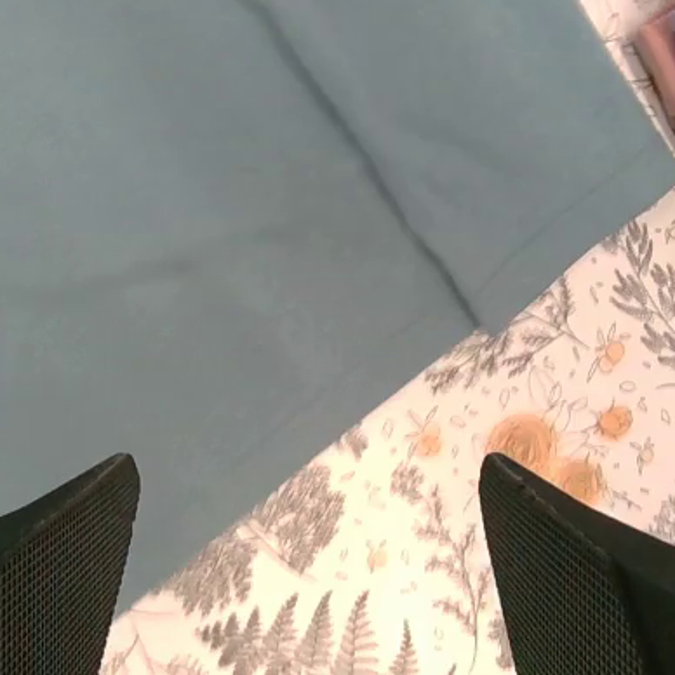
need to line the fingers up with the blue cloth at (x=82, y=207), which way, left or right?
Left.
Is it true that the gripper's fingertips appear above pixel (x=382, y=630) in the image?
Yes.
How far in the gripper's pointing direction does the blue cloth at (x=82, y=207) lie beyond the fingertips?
0.162 m.
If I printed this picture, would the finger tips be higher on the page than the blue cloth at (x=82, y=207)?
No.
